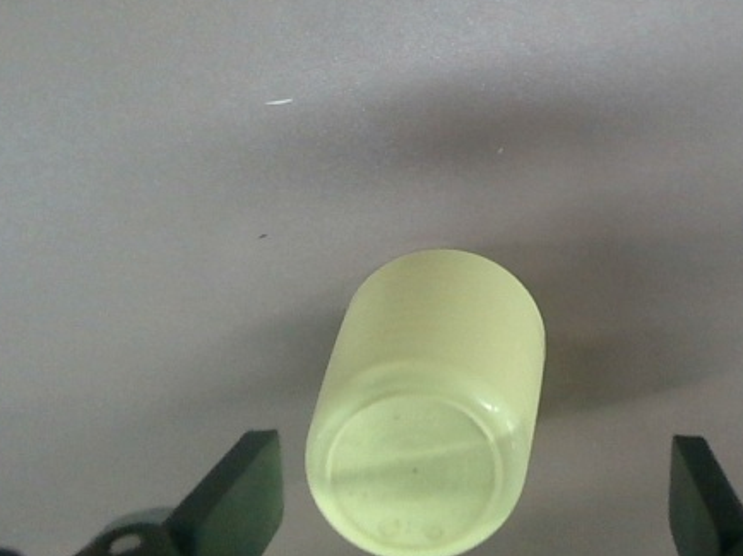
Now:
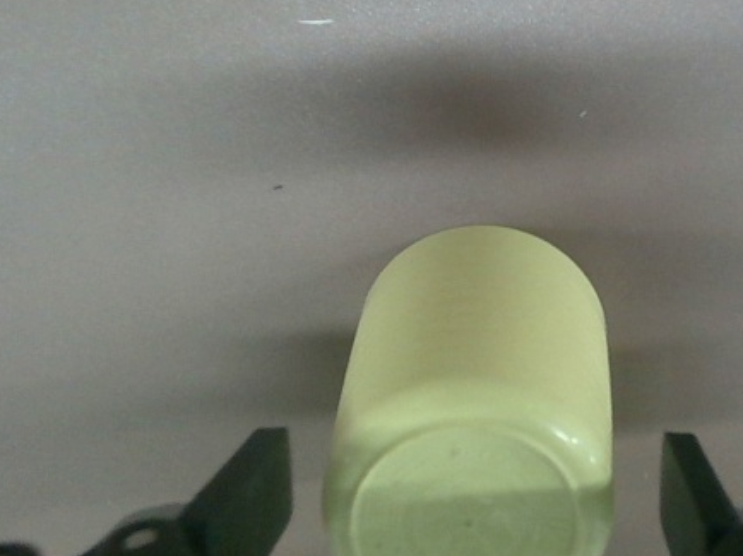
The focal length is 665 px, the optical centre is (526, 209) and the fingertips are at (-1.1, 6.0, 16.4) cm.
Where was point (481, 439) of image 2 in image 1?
[418, 406]
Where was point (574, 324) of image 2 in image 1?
[501, 319]
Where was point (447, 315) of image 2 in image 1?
[394, 317]
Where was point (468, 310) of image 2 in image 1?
[411, 313]
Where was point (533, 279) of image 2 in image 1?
[466, 287]
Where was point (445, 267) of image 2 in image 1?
[400, 285]
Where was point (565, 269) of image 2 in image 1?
[498, 278]
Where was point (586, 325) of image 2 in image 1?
[514, 319]
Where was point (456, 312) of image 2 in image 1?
[401, 314]
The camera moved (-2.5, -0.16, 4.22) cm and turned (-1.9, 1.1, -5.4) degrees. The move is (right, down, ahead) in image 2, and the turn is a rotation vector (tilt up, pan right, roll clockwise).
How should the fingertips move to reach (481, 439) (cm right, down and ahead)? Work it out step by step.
Same point in image 1: (418, 406)
Lens distortion: small
With the camera's turn undone = (418, 406) rotated by (1.9, -1.1, 5.4) degrees = (389, 371)
Disparity in x = 389 − 481 = -92 px
Pixels from centre = 389 − 526 = -137 px
Depth = (focal length × move right − pixels from centre × move ahead) ÷ disparity = (665 × (-2.5) − (-137) × 4.22) ÷ (-92) = (-1662.5 − (-578.14)) ÷ (-92) = -1084.36 ÷ (-92) = 11.8 cm
Right of the camera = (x − centre x) × depth ÷ focal length = (481 − 526) × 11.8 ÷ 665 = -0.8 cm
Down from the camera = (y − centre y) × depth ÷ focal length = (439 − 209) × 11.8 ÷ 665 = 4.1 cm
Offset = (right, down, depth) − fingertips = (-0.8, 4.1, 11.8) − (-1.1, 6.0, 16.4) = (0.3, -1.9, -4.6) cm
Between the fingers? no
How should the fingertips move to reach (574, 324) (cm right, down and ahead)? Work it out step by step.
Same point in image 1: (501, 319)
Lens distortion: small
With the camera's turn undone = (501, 319) rotated by (1.9, -1.1, 5.4) degrees = (479, 293)
Disparity in x = 479 − 574 = -95 px
Pixels from centre = 479 − 526 = -47 px
Depth = (focal length × move right − pixels from centre × move ahead) ÷ disparity = (665 × (-2.5) − (-47) × 4.22) ÷ (-95) = (-1662.5 − (-198.34)) ÷ (-95) = -1464.16 ÷ (-95) = 15.4 cm
Right of the camera = (x − centre x) × depth ÷ focal length = (574 − 526) × 15.4 ÷ 665 = 1.1 cm
Down from the camera = (y − centre y) × depth ÷ focal length = (324 − 209) × 15.4 ÷ 665 = 2.7 cm
Offset = (right, down, depth) − fingertips = (1.1, 2.7, 15.4) − (-1.1, 6.0, 16.4) = (2.2, -3.3, -1.0) cm
Between the fingers? no
